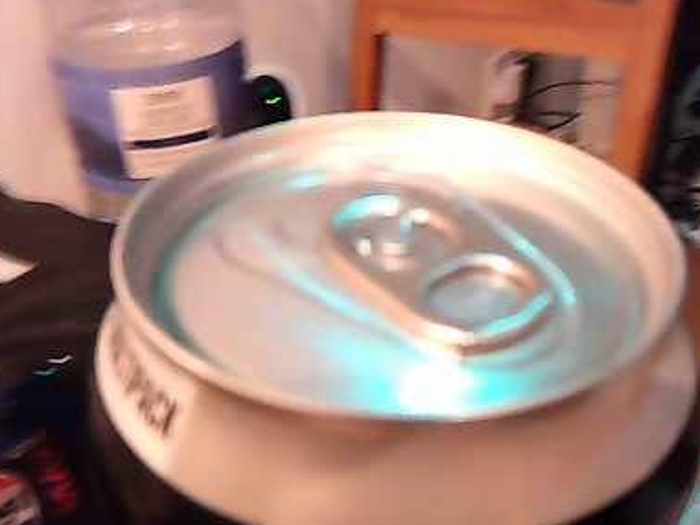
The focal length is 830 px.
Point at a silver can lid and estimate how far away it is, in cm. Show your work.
Pixel: (354, 266)
Opposite edges: (113, 266), (684, 266)
Size in pixels = 684 - 113 = 571 px
Physical size: about 5.1 cm
Distance = focal length * physical size / size in pixels = 830 * 5.1 / 571 = 7.4 cm
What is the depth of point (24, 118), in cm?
65.5
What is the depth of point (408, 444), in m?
0.06
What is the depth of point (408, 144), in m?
0.09
